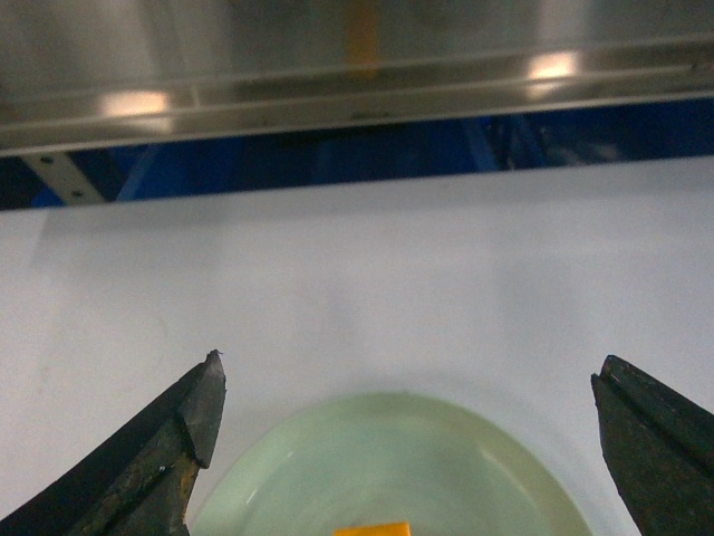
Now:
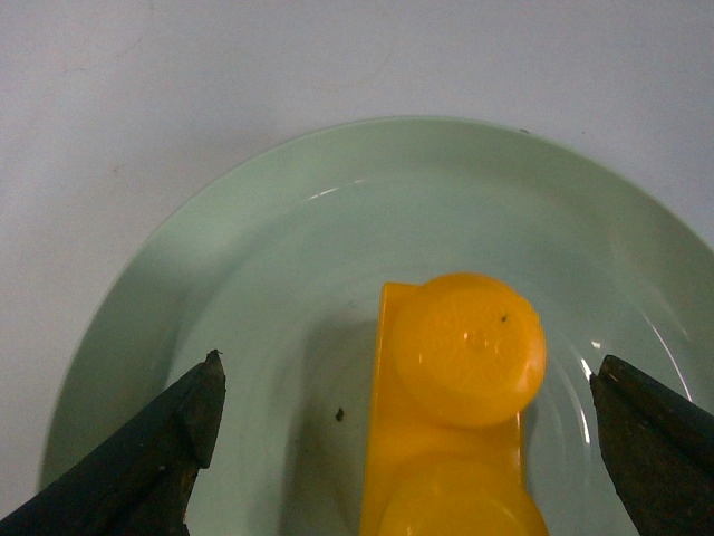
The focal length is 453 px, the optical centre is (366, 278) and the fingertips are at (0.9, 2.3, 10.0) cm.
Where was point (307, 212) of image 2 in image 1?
[289, 465]
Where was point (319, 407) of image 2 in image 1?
out of view
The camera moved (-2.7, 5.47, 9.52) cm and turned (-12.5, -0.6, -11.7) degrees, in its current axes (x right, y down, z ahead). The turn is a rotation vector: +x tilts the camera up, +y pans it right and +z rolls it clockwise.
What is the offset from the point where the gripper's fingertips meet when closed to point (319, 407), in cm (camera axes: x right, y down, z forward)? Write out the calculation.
Same point in image 1: out of view, so can't triangulate
Estimated depth: about 12.2 cm
Right of the camera = (x - centre x) * depth / focal length = (319 - 366) * 12.2 / 453 = -1.3 cm
Down from the camera = (y - centre y) * depth / focal length = (407 - 278) * 12.2 / 453 = 3.5 cm
From the fingertips = (right, down, depth) - fingertips = (-1.3, 3.5, 12.2) - (0.9, 2.3, 10.0) = (-2.2, 1.2, 2.2) cm
Would closing now pinch that exact spot? no
